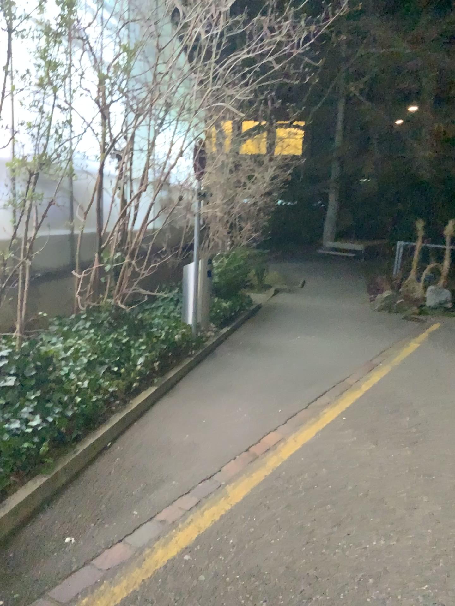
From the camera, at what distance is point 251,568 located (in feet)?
7.54

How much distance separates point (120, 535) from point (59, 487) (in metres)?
0.55

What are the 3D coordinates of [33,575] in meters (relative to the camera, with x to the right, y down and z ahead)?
(-0.84, 1.21, 2.19)

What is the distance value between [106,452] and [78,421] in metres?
0.28

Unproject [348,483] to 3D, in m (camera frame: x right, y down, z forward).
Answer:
(0.75, 1.15, 3.10)

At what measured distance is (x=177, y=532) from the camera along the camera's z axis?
2.53 metres

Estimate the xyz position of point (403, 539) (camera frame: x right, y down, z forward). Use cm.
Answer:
(89, 124, 256)

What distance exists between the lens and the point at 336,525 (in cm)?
266

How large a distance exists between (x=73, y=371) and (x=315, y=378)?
7.92 ft

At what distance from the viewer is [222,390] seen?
459cm

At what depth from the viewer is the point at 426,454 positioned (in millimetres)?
3535

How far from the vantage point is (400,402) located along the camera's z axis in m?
4.50

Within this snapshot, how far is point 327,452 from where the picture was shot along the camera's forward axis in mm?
3510

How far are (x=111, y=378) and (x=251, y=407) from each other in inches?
46.7

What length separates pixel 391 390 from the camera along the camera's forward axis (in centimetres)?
478

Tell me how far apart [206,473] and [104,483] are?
618mm

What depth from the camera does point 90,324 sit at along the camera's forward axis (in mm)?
4617

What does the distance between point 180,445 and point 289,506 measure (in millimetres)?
963
